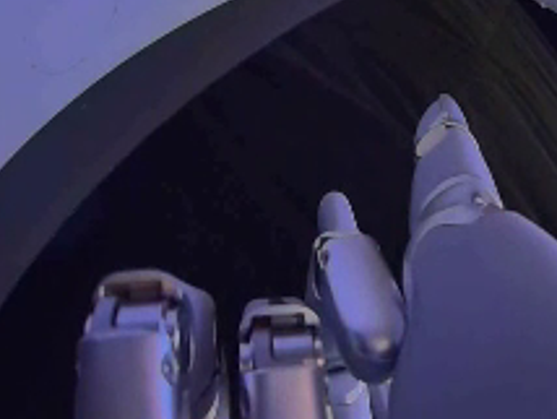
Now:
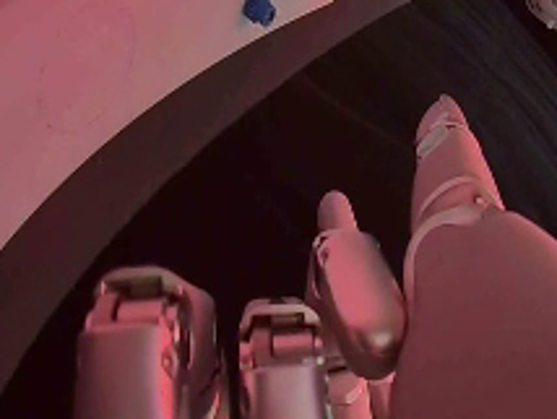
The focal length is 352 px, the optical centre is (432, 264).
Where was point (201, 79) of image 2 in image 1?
[187, 30]
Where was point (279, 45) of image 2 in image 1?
[267, 1]
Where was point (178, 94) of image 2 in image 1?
[163, 44]
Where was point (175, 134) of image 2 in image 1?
[160, 84]
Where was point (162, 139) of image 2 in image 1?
[146, 88]
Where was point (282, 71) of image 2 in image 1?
[270, 29]
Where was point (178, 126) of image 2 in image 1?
[163, 76]
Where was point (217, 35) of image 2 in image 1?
out of view
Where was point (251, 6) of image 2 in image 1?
out of view
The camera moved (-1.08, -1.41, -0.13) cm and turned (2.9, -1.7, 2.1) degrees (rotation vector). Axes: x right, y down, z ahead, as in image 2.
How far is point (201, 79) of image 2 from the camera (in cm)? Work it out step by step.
In image 1: (187, 30)
Lens distortion: too large to triangulate
Estimated depth ~ 24.9 cm
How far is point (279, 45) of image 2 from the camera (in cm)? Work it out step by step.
In image 1: (267, 1)
Lens distortion: too large to triangulate
Estimated depth ~ 34.6 cm
